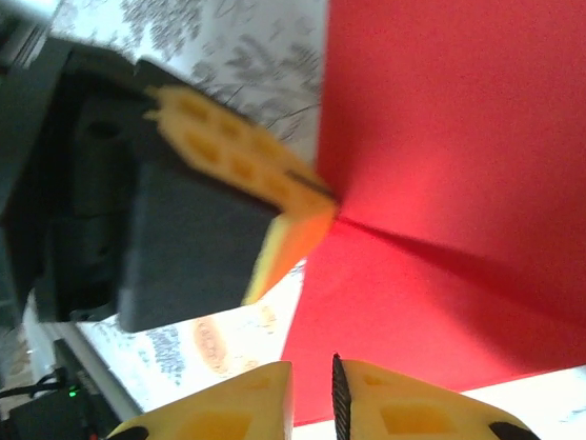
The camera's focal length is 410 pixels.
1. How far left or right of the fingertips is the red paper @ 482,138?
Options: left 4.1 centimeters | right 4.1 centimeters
right 4.1 centimeters
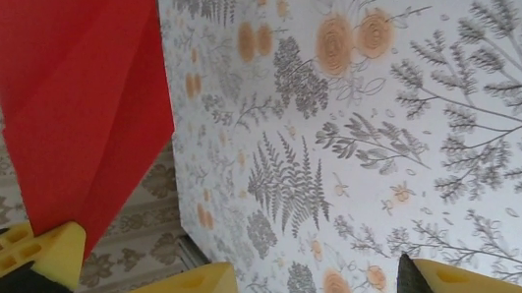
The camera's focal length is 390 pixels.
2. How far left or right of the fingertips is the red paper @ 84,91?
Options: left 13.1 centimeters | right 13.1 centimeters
left 13.1 centimeters
